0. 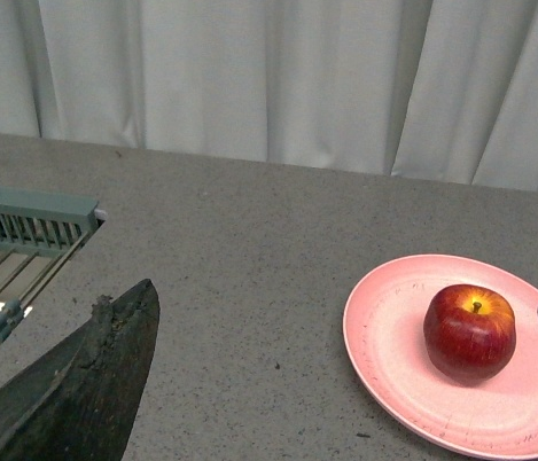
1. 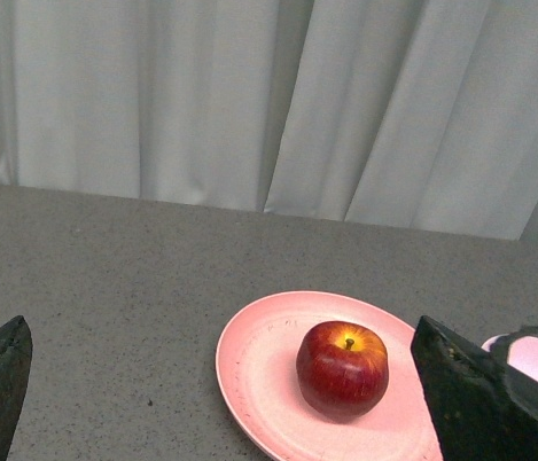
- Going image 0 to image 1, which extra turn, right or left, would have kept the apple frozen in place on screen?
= left
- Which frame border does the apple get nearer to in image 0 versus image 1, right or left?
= right
